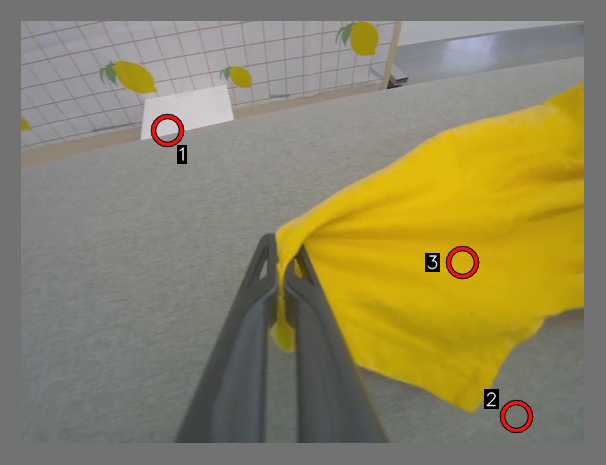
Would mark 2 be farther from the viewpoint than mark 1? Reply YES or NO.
NO
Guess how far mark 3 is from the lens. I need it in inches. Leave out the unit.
6.7
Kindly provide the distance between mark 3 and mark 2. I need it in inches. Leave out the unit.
3.2
